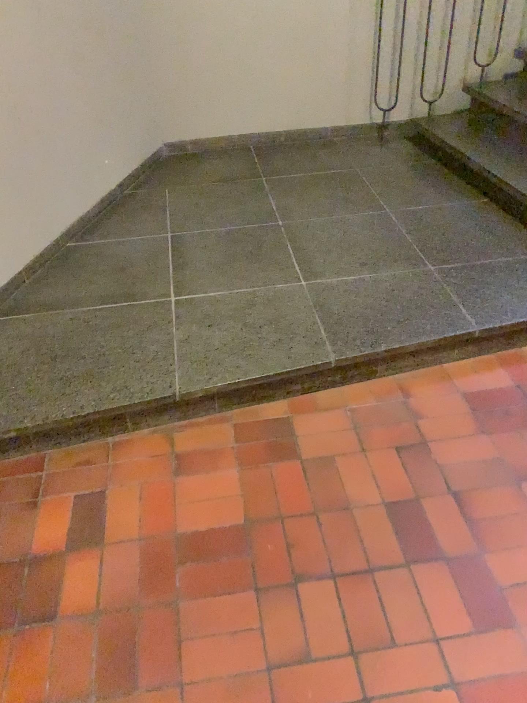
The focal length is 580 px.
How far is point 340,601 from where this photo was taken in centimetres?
148

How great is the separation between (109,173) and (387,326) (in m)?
1.81

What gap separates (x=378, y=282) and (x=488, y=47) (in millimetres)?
2218

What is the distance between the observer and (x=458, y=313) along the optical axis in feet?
7.25

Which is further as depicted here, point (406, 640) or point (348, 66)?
point (348, 66)

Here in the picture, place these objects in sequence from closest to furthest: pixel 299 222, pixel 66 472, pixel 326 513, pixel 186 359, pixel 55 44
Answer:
pixel 326 513, pixel 66 472, pixel 186 359, pixel 55 44, pixel 299 222

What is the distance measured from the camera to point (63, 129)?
2635mm

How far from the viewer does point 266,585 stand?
153 cm

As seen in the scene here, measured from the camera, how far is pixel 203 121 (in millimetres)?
3654

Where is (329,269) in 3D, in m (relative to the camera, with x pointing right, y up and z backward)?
(0.29, 0.32, -2.51)

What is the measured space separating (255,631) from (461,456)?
84 centimetres

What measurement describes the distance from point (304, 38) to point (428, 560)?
3.07 m

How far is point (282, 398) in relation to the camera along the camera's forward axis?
2.08 metres

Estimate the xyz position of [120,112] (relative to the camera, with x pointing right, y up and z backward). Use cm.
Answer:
(-75, 123, -311)

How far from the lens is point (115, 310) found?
7.63 ft

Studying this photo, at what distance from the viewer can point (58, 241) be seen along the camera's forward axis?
2.73 meters

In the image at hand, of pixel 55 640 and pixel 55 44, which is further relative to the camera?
pixel 55 44

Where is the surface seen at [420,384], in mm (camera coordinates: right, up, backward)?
(575, -148, -2125)

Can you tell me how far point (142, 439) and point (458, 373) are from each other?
3.81 feet

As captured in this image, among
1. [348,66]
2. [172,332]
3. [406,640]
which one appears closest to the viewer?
[406,640]

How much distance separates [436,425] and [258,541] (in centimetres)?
73

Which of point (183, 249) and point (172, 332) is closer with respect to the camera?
point (172, 332)

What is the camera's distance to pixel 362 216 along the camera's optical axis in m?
2.90
